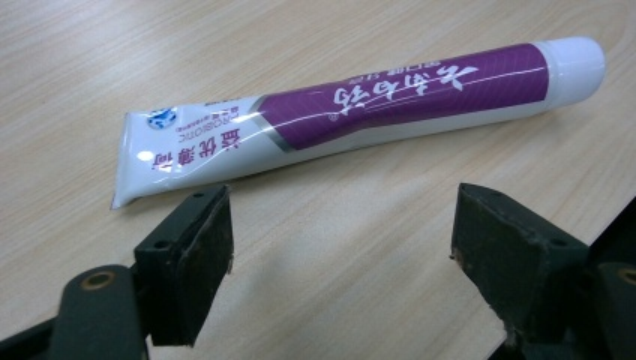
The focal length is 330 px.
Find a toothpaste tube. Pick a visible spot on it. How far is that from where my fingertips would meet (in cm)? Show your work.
Where the fingertips would meet: at (345, 201), depth ≈ 11.4 cm
Toothpaste tube: at (200, 144), depth ≈ 13.2 cm
Ahead = object depth - fingertip depth = 13.2 - 11.4 = 1.8 cm
Right of the fingertips ≈ -5.8 cm
Down from the fingertips ≈ -2.2 cm
Total distance = √(ahead² + right² + down²) = √(1.8² + (-5.8)² + (-2.2)²) = 6.5 cm
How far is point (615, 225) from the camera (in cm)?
12.5
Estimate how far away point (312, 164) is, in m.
0.143
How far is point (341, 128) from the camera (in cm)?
12.7
